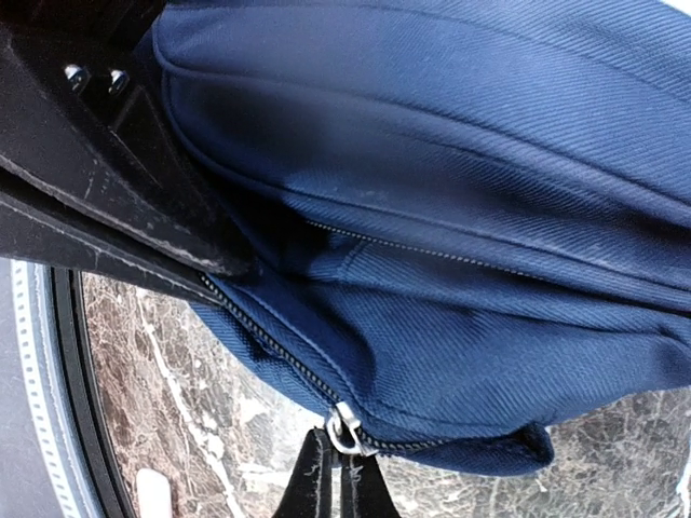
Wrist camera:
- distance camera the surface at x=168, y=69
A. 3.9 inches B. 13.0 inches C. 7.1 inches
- A
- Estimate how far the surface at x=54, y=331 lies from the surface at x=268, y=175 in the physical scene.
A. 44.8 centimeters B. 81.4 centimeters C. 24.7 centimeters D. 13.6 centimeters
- C
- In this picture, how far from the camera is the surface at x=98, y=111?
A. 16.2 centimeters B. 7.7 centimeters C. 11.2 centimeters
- B
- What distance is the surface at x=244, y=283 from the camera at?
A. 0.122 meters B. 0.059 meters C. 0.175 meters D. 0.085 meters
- D
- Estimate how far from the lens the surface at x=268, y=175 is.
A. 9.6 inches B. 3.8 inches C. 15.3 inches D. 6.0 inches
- B
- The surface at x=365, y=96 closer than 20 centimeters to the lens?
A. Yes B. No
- A
